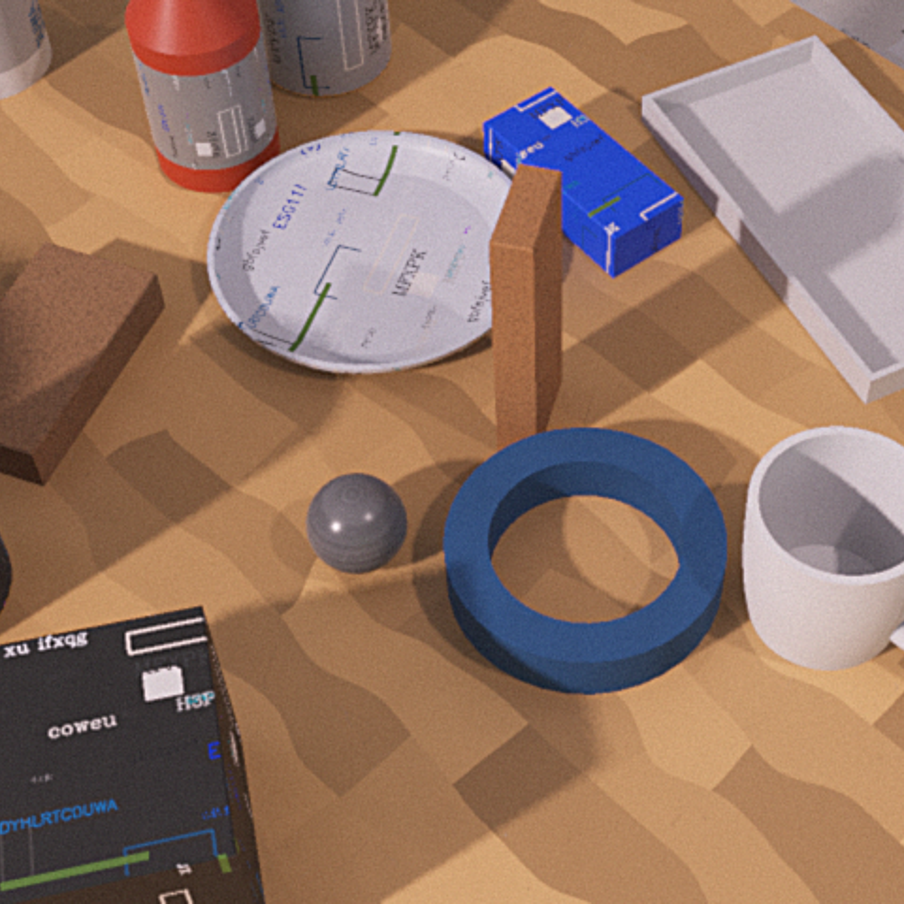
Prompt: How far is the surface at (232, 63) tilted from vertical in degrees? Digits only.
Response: 0

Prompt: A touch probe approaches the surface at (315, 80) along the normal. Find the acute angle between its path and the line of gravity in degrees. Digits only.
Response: 90

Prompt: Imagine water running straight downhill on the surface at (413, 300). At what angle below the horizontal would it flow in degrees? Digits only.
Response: 0

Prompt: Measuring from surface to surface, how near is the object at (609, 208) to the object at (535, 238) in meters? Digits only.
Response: 0.06

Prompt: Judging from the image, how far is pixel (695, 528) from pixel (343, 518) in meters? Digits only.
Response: 0.14

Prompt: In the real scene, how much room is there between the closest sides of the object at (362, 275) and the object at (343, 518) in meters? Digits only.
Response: 0.06

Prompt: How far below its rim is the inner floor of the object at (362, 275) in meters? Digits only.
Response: 0.01

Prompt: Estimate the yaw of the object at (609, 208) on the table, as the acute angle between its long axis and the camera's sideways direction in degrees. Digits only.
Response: 53

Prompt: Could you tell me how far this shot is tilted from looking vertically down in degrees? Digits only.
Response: 37

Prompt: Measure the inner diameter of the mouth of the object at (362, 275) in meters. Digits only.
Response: 0.14

